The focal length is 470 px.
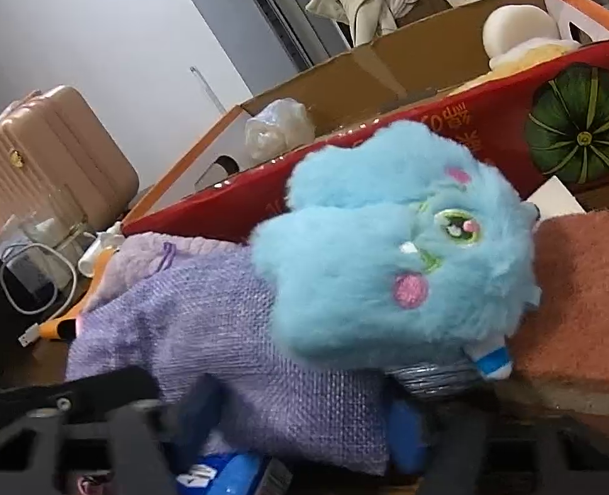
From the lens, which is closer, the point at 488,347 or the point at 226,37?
the point at 488,347

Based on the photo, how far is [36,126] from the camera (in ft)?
1.796

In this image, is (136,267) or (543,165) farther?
(136,267)

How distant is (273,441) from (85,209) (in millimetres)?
545

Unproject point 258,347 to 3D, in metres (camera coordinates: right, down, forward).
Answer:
(-0.015, 0.031, 0.144)

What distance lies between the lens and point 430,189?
0.129 meters

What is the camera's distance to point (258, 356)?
5.64 inches

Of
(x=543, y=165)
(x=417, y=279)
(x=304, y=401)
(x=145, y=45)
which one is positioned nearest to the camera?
(x=417, y=279)

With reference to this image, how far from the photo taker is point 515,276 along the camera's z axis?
11.1cm

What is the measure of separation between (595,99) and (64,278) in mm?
596

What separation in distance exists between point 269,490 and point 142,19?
301.0 centimetres

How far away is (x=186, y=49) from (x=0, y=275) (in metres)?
2.473

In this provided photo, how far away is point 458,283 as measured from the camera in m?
0.110

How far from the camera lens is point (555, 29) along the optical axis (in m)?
0.297

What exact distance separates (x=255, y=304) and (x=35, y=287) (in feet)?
1.750

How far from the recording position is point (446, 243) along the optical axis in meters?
0.116

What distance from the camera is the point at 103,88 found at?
2923mm

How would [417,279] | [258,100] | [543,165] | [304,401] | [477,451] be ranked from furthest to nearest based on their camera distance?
[258,100] → [543,165] → [304,401] → [417,279] → [477,451]

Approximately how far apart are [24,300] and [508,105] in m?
0.600

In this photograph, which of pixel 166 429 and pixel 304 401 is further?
pixel 304 401

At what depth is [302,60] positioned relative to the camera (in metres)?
3.614

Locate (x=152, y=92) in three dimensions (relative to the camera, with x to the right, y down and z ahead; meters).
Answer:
(-0.997, -1.033, 2.859)

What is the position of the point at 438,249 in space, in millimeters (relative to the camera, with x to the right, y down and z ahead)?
(34, 0, 115)
